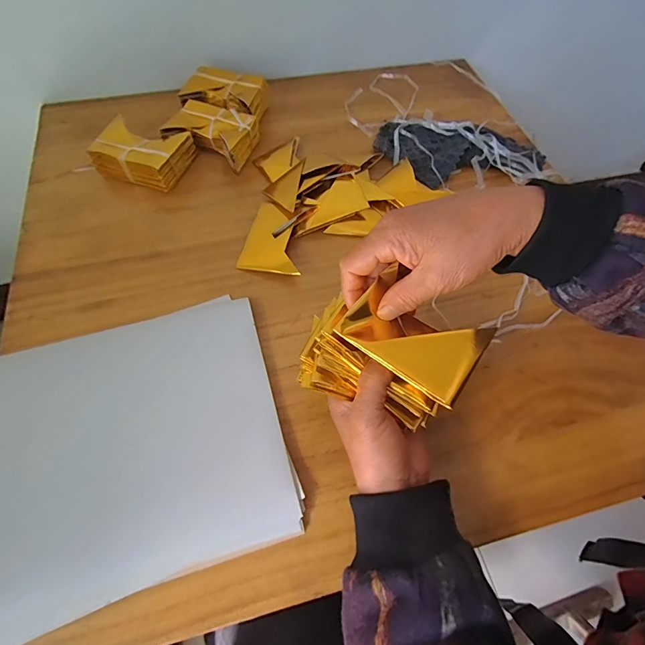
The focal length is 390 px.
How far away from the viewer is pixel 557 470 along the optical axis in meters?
0.329

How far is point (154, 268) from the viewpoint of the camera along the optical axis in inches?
16.81

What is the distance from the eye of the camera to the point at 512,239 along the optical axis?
238 mm

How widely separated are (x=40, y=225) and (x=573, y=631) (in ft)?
3.138

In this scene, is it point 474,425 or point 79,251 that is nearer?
point 474,425

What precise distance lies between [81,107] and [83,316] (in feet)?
1.165

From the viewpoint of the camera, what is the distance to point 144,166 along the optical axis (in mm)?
451

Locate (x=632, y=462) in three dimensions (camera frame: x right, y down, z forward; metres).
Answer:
(0.270, 0.122, 0.337)

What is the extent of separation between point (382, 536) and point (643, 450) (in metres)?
0.261

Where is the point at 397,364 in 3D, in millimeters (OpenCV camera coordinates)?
(53, 30, 273)

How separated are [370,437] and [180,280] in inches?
10.79

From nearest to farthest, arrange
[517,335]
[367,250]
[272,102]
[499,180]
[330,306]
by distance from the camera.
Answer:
[367,250]
[330,306]
[517,335]
[499,180]
[272,102]

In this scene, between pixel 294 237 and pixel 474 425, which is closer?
pixel 474 425

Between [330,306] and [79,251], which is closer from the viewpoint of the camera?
[330,306]

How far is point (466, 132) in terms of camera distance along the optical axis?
0.497 metres

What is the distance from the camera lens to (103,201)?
0.471m

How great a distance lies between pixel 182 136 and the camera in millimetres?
480

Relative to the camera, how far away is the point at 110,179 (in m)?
0.489

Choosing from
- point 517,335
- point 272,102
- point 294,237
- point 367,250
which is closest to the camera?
point 367,250

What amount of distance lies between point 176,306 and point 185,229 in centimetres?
11.0

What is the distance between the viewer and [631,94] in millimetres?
893

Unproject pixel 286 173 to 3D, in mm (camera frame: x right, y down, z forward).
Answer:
(-46, -187, 486)

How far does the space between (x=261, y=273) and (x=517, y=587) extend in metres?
0.707
